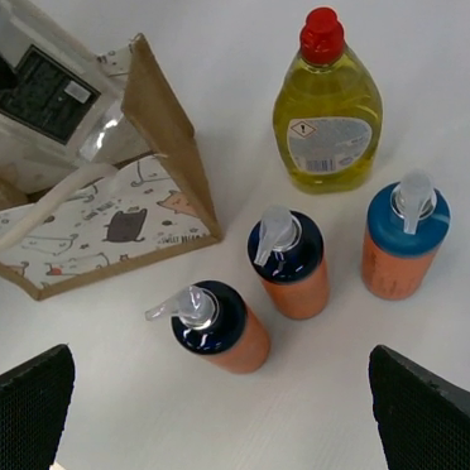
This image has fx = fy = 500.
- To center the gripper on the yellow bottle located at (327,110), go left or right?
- right
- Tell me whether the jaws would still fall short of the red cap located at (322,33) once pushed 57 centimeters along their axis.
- no
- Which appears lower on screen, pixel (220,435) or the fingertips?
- pixel (220,435)
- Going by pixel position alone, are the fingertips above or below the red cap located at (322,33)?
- below
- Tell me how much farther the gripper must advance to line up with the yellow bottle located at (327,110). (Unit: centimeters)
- 26.9 centimeters
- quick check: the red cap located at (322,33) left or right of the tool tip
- right
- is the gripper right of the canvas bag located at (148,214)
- yes
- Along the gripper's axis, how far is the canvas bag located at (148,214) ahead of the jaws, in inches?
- 9.7 inches
